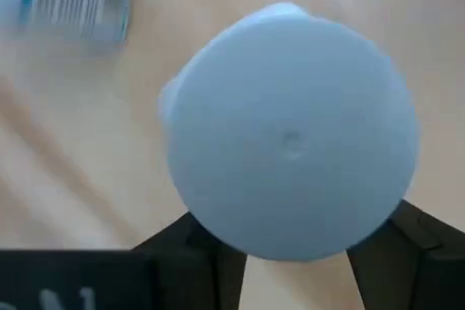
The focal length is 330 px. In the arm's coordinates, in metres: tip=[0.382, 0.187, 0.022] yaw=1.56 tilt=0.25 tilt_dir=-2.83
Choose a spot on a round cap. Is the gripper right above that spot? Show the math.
Round cap: at (229, 218)
Spot straight below the gripper: (300, 186)
Error right in the image ≈ -0.013 m
Error up in the image ≈ 0.009 m (measured parallel to the ground, though from here the point appears below the landing spot)
Image right, in the arm's axes = (cos(yaw), sin(yaw)) = (cos(1.56), sin(1.56)) = (0.011, 1.000)
Image up, in the arm's axes = (-sin(yaw), cos(yaw)) = (-1.000, 0.011)
Move = error right * image right + error up * image up = -0.013 * (0.011, 1.000) + 0.009 * (-1.000, 0.011) = (-0.009, -0.013) m
Goal = tip + move = (0.382, 0.187) + (-0.009, -0.013) = (0.373, 0.174) m
Distance to move = sqrt((-0.009)^2 + (-0.013)^2) = 0.016 m
Lined up (within 0.02 m)? 0.016 < 0.02, so yes
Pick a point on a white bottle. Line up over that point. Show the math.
White bottle: at (289, 136)
Spot straight below the gripper: (300, 186)
Error right in the image ≈ -0.002 m
Error up in the image ≈ 0.023 m
Image right, in the arm's axes = (cos(yaw), sin(yaw)) = (cos(1.56), sin(1.56)) = (0.011, 1.000)
Image up, in the arm's axes = (-sin(yaw), cos(yaw)) = (-1.000, 0.011)
Move = error right * image right + error up * image up = -0.002 * (0.011, 1.000) + 0.023 * (-1.000, 0.011) = (-0.023, -0.002) m
Goal = tip + move = (0.382, 0.187) + (-0.023, -0.002) = (0.359, 0.185) m
Distance to move = sqrt((-0.023)^2 + (-0.002)^2) = 0.023 m
Lined up already (within 0.02 m)? 0.023 >= 0.02, so no
